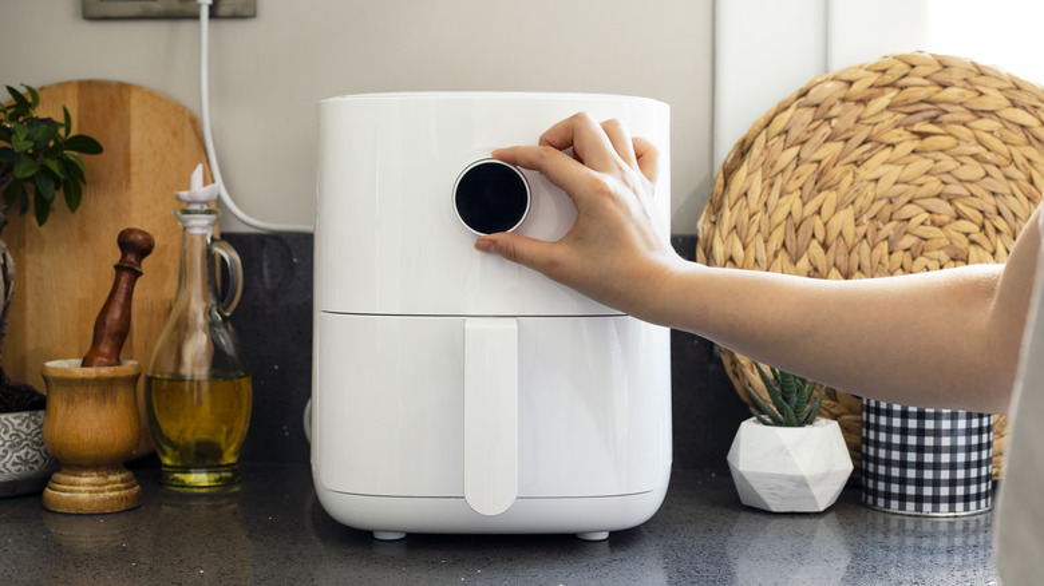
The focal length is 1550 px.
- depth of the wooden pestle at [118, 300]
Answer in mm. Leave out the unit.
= 1158
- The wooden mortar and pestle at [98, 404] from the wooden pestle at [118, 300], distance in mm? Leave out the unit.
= 82
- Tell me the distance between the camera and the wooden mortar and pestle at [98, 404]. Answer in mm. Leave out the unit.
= 1126
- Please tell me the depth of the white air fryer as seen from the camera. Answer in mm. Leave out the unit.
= 988
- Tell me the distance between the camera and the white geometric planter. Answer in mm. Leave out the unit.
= 1115
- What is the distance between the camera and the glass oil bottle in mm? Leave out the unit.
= 1179
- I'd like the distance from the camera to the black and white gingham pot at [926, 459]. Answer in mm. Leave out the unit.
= 1121
